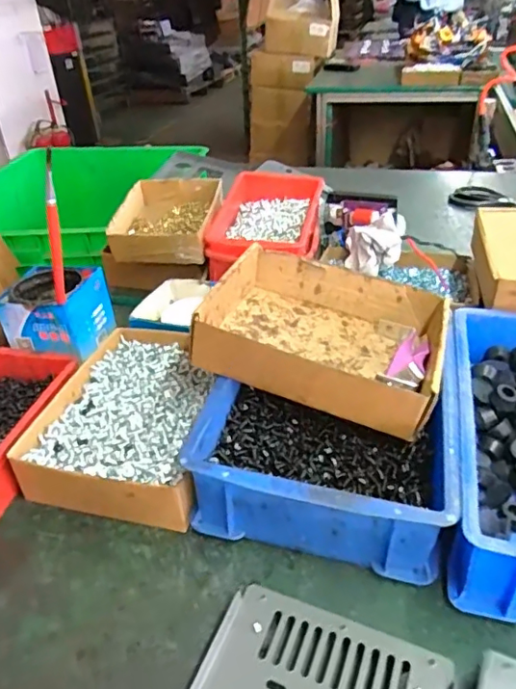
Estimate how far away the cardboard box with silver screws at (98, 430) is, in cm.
54.6
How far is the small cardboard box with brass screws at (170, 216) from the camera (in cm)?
79.5
